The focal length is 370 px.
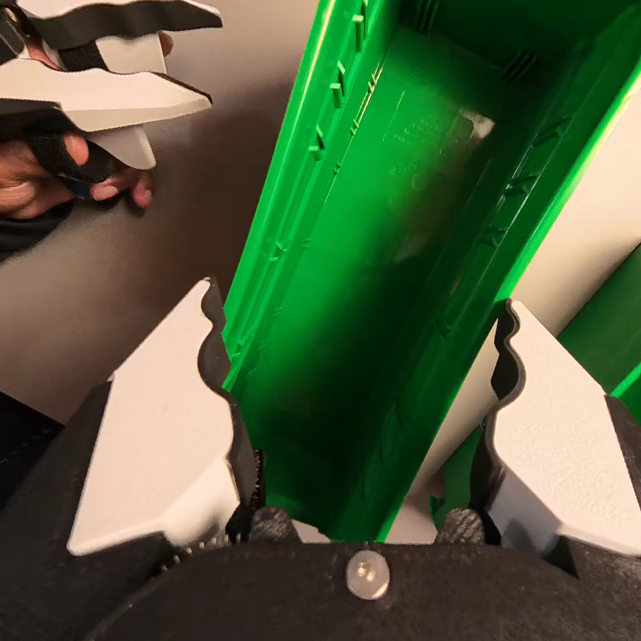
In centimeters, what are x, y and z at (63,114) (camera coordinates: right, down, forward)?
(-11.8, -9.7, 19.3)

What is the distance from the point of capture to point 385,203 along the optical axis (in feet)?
0.689

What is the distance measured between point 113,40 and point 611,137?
0.333 m

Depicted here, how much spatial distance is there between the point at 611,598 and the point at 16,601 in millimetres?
81

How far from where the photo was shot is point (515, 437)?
2.78 inches

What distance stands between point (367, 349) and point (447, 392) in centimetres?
9.2

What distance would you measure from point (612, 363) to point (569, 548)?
0.715 feet

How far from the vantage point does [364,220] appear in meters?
0.214

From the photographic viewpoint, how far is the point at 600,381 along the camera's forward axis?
0.708 feet

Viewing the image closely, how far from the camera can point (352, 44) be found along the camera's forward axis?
145mm

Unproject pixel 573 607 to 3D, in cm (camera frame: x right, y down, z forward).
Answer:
(3.3, 3.7, 4.4)

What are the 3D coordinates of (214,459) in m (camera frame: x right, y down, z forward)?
(-0.019, 0.025, 0.072)

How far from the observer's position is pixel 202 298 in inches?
4.73

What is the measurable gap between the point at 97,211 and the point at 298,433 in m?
0.248

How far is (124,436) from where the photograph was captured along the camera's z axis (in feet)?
0.258

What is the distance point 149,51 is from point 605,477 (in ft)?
0.995

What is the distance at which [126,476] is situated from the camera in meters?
0.071

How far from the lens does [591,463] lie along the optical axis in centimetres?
6.4
